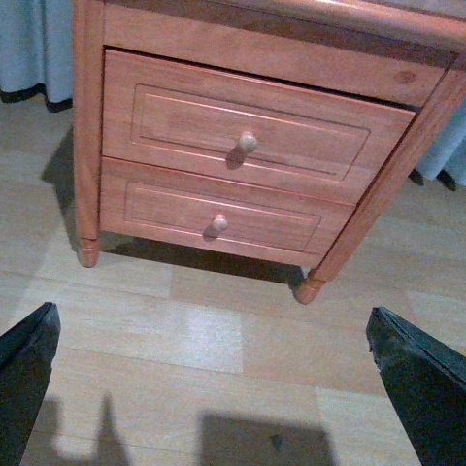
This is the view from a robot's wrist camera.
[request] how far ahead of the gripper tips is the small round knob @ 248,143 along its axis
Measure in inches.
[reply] 15.6 inches
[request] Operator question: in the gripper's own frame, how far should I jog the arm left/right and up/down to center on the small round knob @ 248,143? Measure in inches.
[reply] 3.1 inches right and 2.7 inches down
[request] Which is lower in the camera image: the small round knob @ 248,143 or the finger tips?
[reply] the finger tips
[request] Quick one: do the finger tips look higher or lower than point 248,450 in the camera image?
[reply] higher
